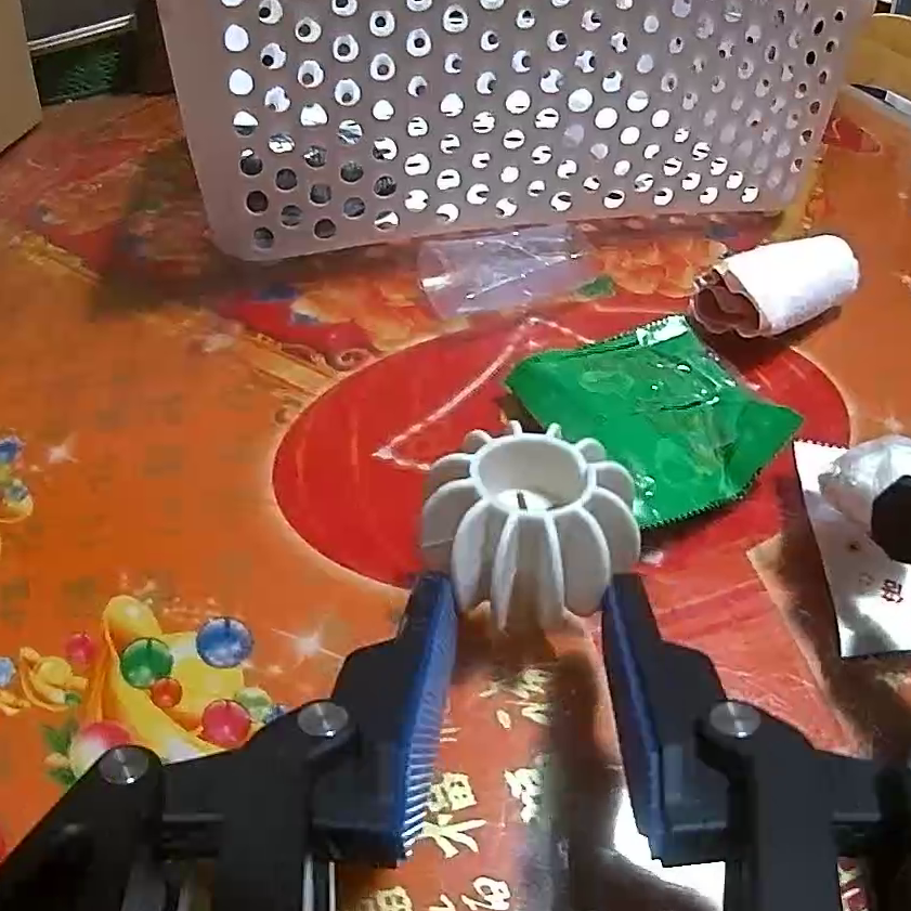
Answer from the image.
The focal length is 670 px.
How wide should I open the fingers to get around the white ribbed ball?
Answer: 41 millimetres
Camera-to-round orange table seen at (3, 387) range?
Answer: 190 millimetres
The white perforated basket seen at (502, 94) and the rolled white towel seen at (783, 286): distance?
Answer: 116 millimetres
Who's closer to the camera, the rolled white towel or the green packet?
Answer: The green packet
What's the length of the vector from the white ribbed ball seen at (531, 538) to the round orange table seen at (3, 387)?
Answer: 210 millimetres
